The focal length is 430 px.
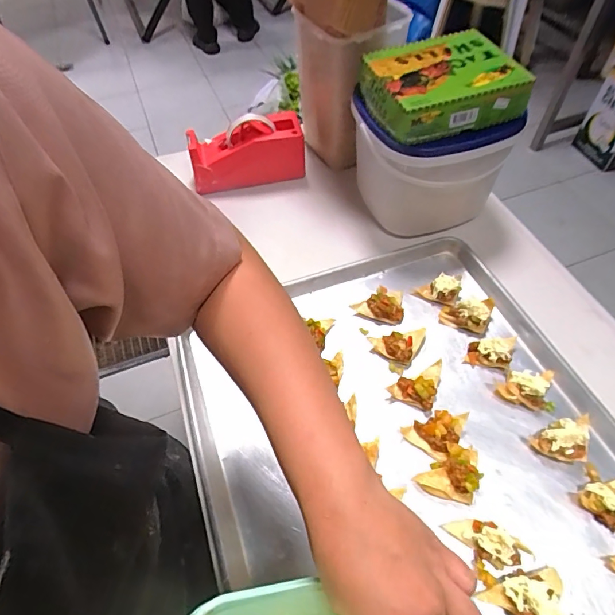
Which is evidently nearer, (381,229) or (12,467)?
(12,467)

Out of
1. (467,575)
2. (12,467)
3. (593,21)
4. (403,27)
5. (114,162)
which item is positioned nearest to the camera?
(12,467)

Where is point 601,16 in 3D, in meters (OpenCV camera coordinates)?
(1.254, -1.242, 1.815)

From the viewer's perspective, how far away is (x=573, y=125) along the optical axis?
6.492ft

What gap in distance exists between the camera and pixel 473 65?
57.8cm

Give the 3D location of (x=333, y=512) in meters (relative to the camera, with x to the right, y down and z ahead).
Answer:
(0.015, 0.120, 0.251)

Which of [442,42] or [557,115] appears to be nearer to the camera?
[442,42]

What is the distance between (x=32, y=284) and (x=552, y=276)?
2.261 feet

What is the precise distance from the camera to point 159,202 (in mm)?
240

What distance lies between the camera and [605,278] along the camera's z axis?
1.62m

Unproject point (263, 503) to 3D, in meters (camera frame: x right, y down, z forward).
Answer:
(-0.049, 0.218, 0.471)

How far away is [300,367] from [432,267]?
1.476 feet

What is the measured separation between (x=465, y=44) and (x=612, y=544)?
2.129 ft

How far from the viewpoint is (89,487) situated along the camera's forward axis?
19.0 cm

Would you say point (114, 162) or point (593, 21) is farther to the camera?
point (593, 21)

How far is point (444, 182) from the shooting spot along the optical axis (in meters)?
0.59

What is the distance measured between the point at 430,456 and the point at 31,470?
0.42 m

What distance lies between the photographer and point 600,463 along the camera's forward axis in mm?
490

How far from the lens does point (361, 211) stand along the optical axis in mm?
761

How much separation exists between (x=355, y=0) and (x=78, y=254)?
55.3cm

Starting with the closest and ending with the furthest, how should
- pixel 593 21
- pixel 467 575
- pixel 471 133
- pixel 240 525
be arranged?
pixel 467 575, pixel 240 525, pixel 471 133, pixel 593 21

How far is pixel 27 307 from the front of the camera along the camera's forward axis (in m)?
0.17

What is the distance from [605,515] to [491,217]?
1.562 ft
